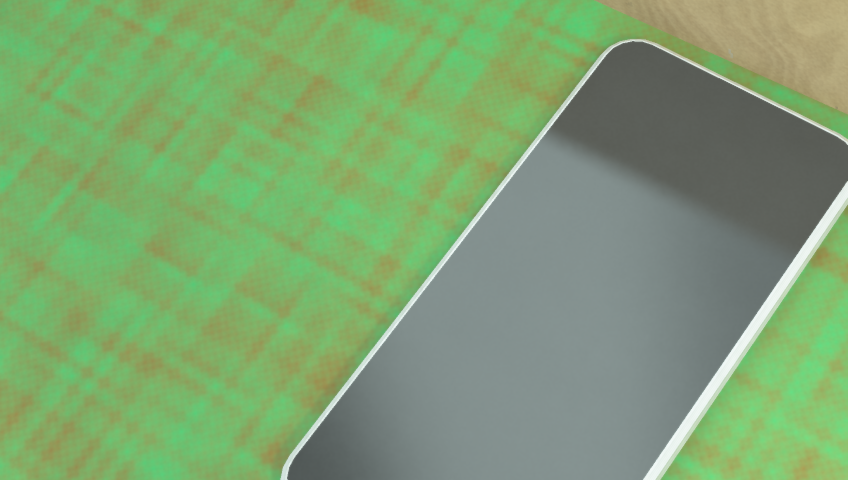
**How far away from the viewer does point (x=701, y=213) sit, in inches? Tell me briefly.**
Point (x=701, y=213) is at a depth of 16.3 inches.

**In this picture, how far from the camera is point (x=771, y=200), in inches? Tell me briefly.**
Measured from the camera, point (x=771, y=200) is 16.3 inches away.

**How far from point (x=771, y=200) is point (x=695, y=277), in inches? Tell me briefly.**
The real-world distance between point (x=695, y=277) and point (x=771, y=200) is approximately 1.1 inches.

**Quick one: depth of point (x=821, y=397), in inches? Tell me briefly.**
Point (x=821, y=397) is at a depth of 15.6 inches.

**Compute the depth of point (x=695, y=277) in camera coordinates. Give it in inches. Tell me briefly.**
Point (x=695, y=277) has a depth from the camera of 16.0 inches.

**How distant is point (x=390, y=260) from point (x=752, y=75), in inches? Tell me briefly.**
The direct distance between point (x=752, y=75) and point (x=390, y=260) works out to 4.3 inches.

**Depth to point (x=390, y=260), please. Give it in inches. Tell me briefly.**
Relative to the camera, point (x=390, y=260) sits at a depth of 16.9 inches.

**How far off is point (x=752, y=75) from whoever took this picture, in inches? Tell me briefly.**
From the viewpoint of this photo, point (x=752, y=75) is 17.4 inches away.

